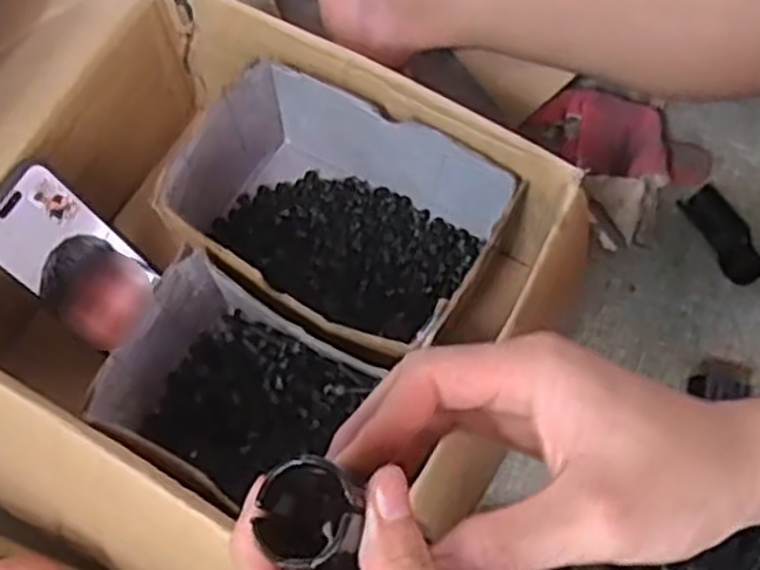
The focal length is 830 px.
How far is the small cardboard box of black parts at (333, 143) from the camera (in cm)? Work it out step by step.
Edges: (194, 122), (472, 284)
Actual size ≈ 22.3 cm
Apparent size = √((472 - 194)² + (284 - 122)²) = 322 px
Depth = focal length × actual size / apparent size = 830 × 22.3 / 322 = 57.5 cm
